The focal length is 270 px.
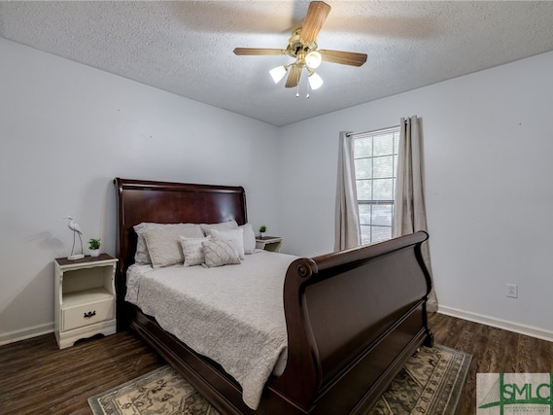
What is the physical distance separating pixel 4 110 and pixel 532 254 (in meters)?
4.88

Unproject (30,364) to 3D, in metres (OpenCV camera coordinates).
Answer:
(-1.83, 1.17, 1.93)

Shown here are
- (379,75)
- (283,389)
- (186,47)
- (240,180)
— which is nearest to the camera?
(283,389)

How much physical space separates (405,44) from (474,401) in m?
2.68

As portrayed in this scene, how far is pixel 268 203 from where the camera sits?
4.60 metres

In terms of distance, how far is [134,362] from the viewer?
204 centimetres

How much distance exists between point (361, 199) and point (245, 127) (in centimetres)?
205

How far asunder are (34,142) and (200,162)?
5.64 feet

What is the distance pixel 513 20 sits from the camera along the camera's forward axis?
82.8 inches

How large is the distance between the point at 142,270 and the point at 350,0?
2.69 m

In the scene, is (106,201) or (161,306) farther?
(106,201)

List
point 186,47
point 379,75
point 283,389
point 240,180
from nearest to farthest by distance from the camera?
point 283,389 < point 186,47 < point 379,75 < point 240,180

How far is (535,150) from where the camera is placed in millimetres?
2626

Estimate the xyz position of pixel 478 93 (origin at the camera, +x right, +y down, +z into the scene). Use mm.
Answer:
(2093, -1181, 2905)

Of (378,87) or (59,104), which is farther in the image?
(378,87)

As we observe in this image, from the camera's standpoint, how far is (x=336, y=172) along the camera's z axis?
395 cm

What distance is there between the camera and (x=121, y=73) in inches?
111

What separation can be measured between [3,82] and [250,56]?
2.12m

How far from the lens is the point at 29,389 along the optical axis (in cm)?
168

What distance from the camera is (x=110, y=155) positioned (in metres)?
2.80

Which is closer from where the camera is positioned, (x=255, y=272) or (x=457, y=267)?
(x=255, y=272)

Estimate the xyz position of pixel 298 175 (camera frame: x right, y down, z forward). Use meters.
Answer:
(0.36, -0.52, 4.45)

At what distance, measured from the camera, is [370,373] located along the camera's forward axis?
5.19 ft
